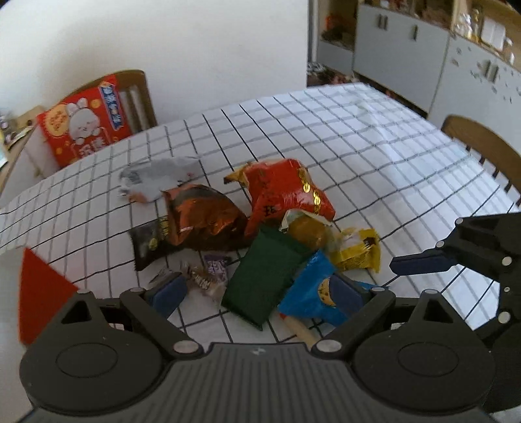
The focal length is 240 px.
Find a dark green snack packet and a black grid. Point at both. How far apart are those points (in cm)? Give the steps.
Dark green snack packet: pixel (263, 276), depth ≈ 21.2 cm
Black grid: pixel (389, 173), depth ≈ 32.1 cm
Offset in the image plane ≈ 22.4 cm
Depth offset = 32.1 - 21.2 = 10.9 cm
Distance = sqrt(offset in the image plane^2 + depth offset^2) = sqrt(22.4^2 + 10.9^2) = 24.9 cm
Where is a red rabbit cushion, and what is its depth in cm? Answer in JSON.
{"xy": [89, 121], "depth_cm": 70.3}
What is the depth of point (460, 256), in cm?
12.2
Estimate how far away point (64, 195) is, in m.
0.334
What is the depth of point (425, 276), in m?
0.223
